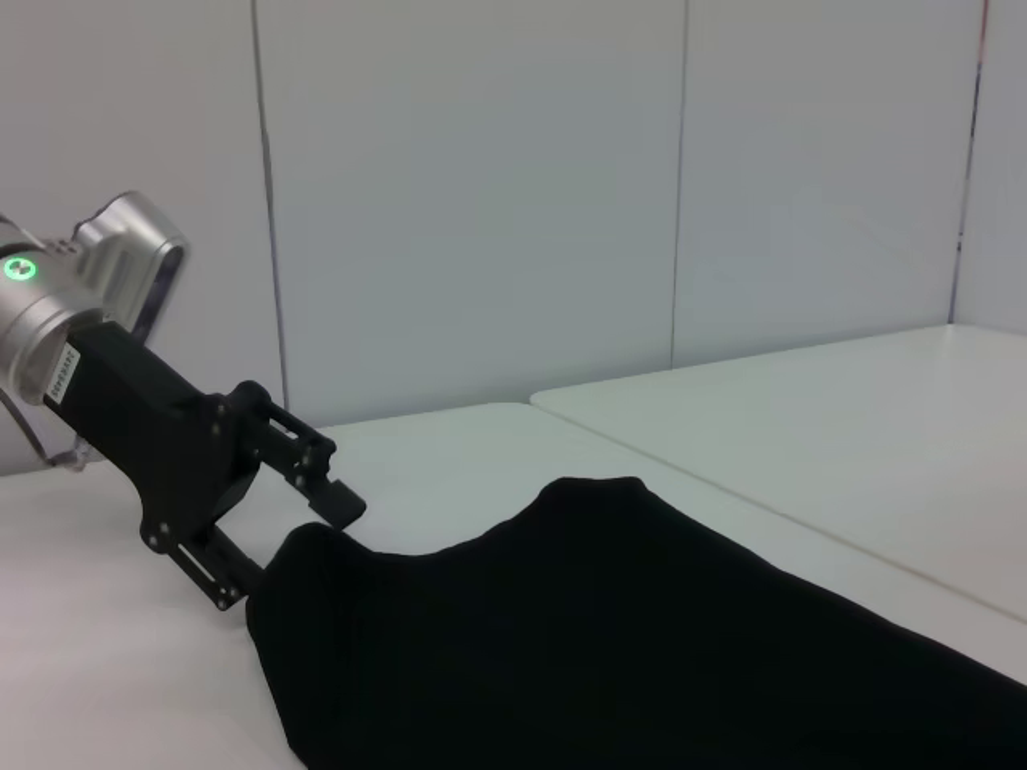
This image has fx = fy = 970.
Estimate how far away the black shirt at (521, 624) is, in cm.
44.7
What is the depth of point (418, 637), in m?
0.441
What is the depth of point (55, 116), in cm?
64.3
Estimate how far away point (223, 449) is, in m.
0.437
